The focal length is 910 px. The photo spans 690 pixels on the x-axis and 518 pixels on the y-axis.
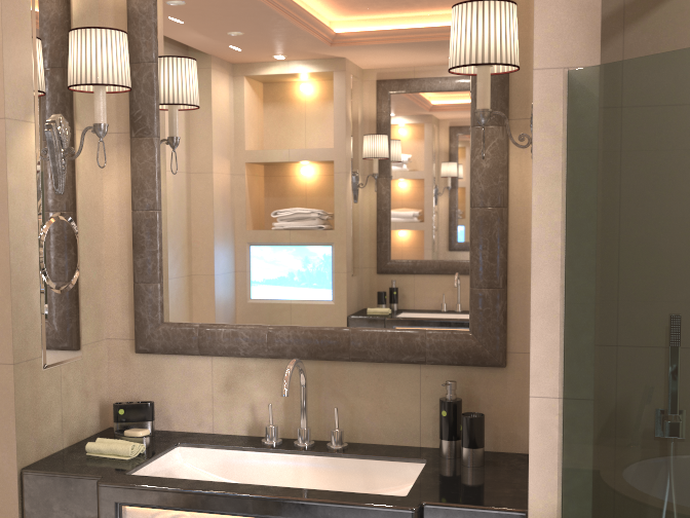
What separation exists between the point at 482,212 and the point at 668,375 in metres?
1.72

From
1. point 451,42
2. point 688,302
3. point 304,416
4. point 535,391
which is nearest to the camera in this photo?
point 535,391

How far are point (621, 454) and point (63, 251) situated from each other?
237 cm

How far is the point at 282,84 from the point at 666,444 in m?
2.22

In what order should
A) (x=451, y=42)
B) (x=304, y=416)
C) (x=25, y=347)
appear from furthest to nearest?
(x=304, y=416), (x=25, y=347), (x=451, y=42)

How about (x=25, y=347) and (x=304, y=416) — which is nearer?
(x=25, y=347)

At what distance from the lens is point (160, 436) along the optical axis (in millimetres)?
2732

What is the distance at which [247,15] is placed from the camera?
8.71ft

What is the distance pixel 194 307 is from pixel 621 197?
216 cm

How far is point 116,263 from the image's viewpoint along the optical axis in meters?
2.82

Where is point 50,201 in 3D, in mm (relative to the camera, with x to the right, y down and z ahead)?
(-822, -159, 2523)

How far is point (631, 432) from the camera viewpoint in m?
3.74

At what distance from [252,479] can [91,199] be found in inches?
38.1

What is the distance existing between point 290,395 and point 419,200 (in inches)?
27.3

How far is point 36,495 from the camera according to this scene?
2366 millimetres

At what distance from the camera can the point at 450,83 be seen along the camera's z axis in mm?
2523

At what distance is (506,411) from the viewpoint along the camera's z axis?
2548mm

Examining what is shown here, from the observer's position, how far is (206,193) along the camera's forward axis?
8.90 feet

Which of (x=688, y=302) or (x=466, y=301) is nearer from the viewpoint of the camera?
(x=466, y=301)

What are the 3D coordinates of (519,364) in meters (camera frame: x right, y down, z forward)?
(0.48, 0.29, 2.53)

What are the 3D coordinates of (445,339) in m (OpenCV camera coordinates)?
(0.28, 0.23, 2.54)

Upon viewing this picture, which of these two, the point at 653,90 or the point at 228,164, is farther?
the point at 653,90

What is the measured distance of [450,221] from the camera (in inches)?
100
